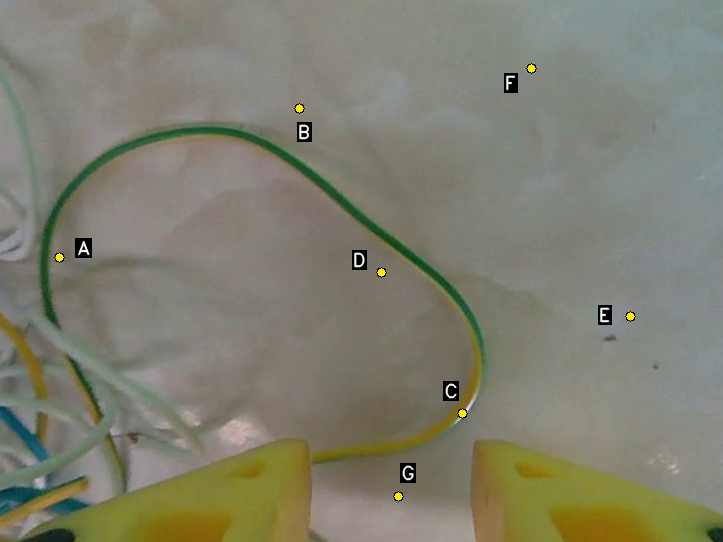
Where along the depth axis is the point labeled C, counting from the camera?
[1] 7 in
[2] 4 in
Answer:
[2]
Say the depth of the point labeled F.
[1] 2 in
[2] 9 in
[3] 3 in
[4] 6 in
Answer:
[3]
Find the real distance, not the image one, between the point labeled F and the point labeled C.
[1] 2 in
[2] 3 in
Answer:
[1]
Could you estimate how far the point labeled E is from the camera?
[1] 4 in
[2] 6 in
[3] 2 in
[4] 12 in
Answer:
[1]
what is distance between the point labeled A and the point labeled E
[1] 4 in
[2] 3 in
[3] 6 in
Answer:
[1]
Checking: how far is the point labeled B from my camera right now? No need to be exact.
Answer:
4 in
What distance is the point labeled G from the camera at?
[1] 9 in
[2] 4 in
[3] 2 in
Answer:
[2]
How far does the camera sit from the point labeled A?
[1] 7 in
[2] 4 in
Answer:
[2]
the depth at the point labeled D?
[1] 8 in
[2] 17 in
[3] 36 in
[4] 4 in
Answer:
[4]
